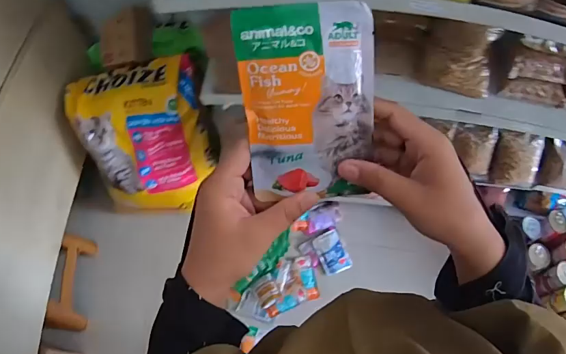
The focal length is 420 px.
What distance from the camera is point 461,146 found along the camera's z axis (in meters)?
1.00

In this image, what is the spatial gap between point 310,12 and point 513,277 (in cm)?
24.7

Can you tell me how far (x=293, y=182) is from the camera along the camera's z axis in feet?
1.06

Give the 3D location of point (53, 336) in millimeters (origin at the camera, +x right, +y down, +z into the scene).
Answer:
(-717, 476, 1112)

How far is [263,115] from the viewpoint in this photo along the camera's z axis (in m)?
0.30

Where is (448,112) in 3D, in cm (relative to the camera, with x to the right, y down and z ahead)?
(34.2, -14.4, 82.8)

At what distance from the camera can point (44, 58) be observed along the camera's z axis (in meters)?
1.08

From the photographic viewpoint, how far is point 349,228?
1.37m

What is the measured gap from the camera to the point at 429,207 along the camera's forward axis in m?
0.29

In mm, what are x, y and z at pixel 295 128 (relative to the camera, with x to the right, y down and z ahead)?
(9, -35, 300)

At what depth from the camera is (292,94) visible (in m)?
0.29

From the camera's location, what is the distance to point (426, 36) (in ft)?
2.90

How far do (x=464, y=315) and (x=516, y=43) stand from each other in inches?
27.55

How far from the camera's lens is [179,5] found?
0.66m
